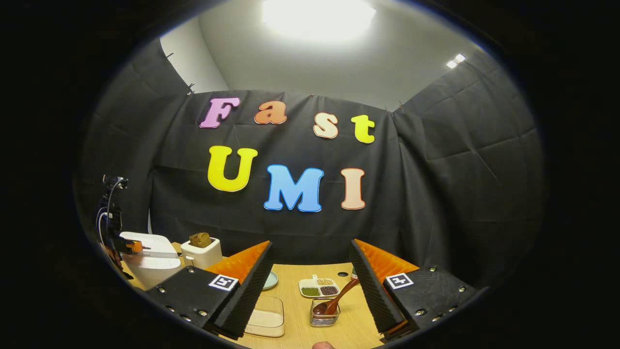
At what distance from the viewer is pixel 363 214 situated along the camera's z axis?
98.9 centimetres

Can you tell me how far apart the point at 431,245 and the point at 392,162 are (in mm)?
749

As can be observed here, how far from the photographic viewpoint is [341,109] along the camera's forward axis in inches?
47.90

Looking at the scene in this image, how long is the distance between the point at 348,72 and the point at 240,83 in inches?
74.78

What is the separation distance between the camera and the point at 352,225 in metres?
0.954

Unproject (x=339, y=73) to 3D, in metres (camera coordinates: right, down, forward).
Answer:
(0.441, -1.787, 1.875)

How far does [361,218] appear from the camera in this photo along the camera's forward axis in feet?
3.207

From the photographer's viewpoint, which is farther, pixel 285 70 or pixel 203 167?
pixel 285 70

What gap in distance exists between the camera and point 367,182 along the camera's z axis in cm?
105.4

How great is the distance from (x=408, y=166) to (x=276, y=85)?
98.60 inches

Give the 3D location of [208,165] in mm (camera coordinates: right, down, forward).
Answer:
(-667, -82, 852)

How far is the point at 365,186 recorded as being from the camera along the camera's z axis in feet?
3.424

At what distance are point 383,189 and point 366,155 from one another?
0.308 metres

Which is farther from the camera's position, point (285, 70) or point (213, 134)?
point (285, 70)

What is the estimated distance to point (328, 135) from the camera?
1.098m

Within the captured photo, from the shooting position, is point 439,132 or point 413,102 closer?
point 439,132

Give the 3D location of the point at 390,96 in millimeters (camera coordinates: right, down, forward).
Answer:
(1383, -1584, 2133)

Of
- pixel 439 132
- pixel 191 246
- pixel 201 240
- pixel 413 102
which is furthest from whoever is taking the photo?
pixel 413 102

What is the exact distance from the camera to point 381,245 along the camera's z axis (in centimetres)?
85.7

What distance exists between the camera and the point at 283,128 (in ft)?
3.426

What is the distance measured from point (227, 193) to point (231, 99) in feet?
2.736

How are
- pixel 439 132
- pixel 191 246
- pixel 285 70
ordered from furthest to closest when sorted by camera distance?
pixel 285 70
pixel 439 132
pixel 191 246

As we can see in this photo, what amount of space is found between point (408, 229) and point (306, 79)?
2.617m
